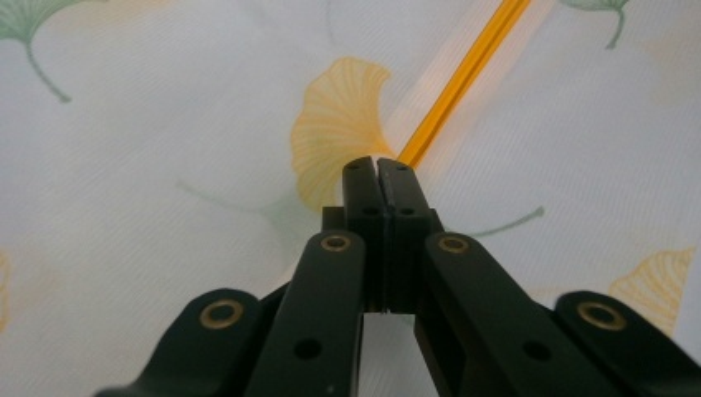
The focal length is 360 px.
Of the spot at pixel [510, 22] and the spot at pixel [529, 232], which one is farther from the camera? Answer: The spot at pixel [510, 22].
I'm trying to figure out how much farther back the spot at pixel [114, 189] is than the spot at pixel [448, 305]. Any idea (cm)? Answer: 5 cm.
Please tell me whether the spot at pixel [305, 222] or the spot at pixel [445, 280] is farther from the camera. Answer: The spot at pixel [305, 222].
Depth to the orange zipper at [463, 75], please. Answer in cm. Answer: 14 cm.
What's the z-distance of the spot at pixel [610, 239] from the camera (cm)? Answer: 12 cm.
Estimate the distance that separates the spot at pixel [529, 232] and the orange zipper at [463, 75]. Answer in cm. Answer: 6 cm.
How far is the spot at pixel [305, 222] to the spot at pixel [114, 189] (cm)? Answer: 6 cm.
